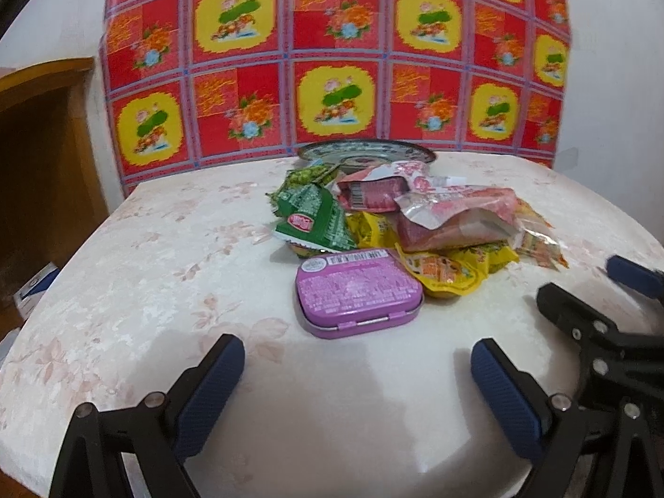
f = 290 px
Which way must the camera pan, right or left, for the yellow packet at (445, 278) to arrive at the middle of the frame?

right

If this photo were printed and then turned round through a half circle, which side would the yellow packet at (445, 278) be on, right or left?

left

